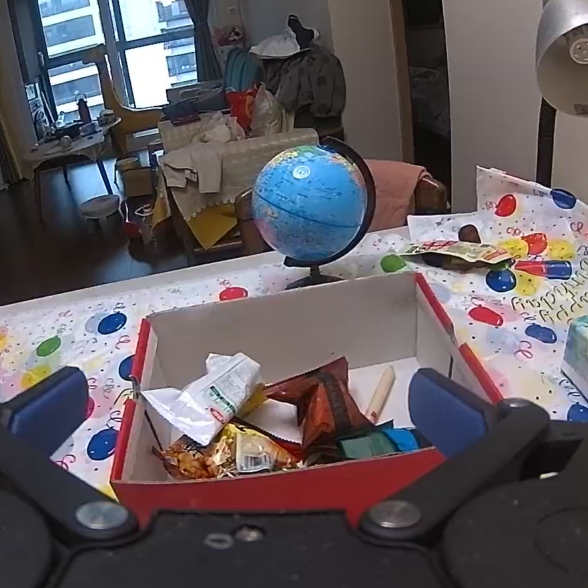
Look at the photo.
Is the blue globe more than 2.5 in wide from edge to edge? True or false? True
Which vertical direction in the frame gets the blue globe over to the red box at x=381, y=321? Down
